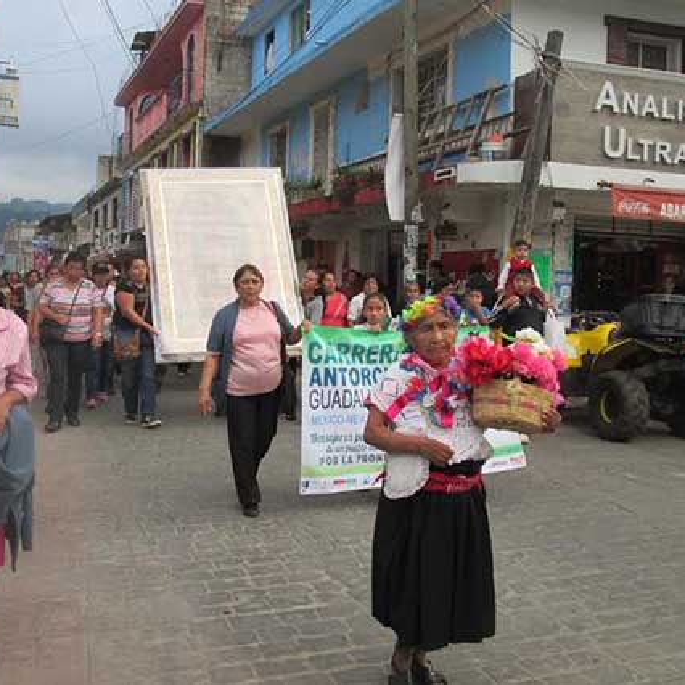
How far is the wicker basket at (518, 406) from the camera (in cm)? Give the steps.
Edges: (470, 399), (556, 411)
Real span ≈ 33.6 cm
Apparent span = sqrt((556 - 470)^2 + (411 - 399)^2) = 87 px
Focal length ≈ 850 px
Distance = focal length * real span / apparent span = 850 * 33.6 / 87 = 328.3 cm
